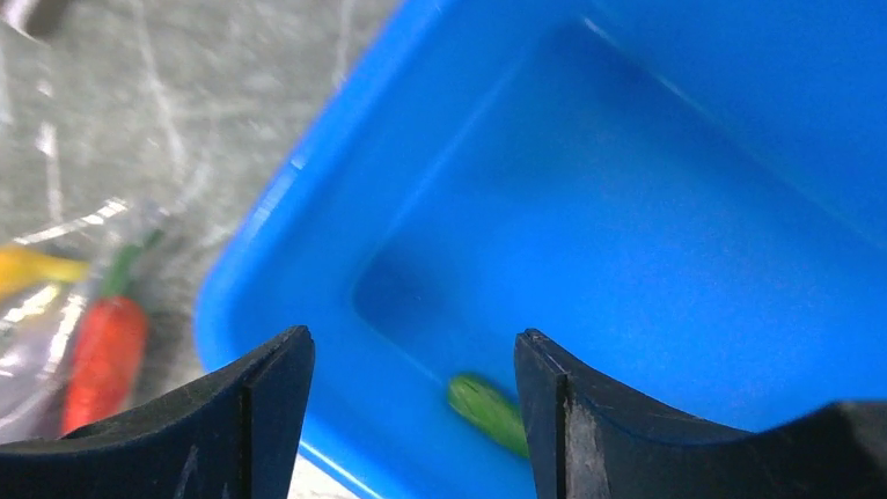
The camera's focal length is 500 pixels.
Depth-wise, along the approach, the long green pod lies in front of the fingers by 0.062 metres.
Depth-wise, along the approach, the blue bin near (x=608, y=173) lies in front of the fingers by 0.176 metres.
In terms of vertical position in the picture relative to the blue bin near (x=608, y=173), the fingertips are further down.
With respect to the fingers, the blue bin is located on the right.
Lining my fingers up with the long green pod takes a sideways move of 0.033 metres to the right.
